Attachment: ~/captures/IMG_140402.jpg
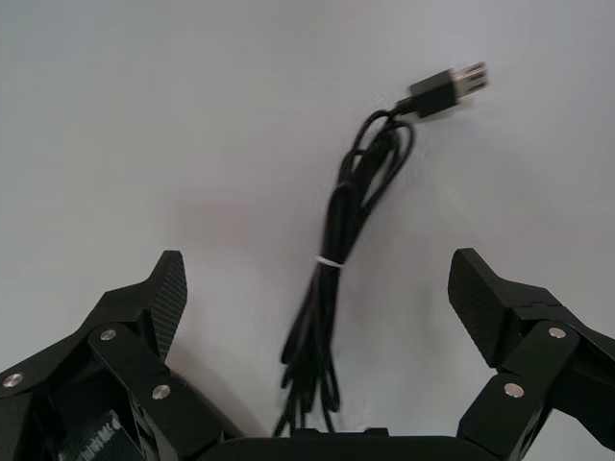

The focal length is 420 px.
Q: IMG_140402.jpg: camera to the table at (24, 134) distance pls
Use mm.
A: That's 215 mm.
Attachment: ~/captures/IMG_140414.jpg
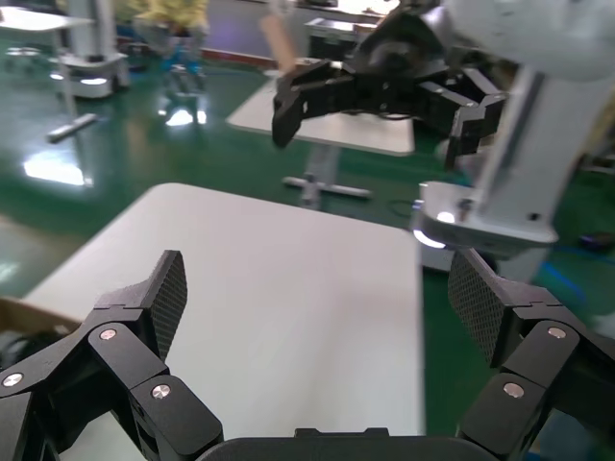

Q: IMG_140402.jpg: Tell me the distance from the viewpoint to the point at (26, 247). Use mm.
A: Looks like 211 mm.
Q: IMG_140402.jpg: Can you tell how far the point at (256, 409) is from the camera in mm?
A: It's about 192 mm away.
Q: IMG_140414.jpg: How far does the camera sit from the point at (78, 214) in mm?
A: 2137 mm, roughly.
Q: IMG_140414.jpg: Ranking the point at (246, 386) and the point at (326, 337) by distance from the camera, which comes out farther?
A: That's the point at (326, 337).
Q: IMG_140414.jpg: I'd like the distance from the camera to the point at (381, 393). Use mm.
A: Around 547 mm.
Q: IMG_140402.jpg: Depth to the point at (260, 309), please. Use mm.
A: 194 mm, roughly.
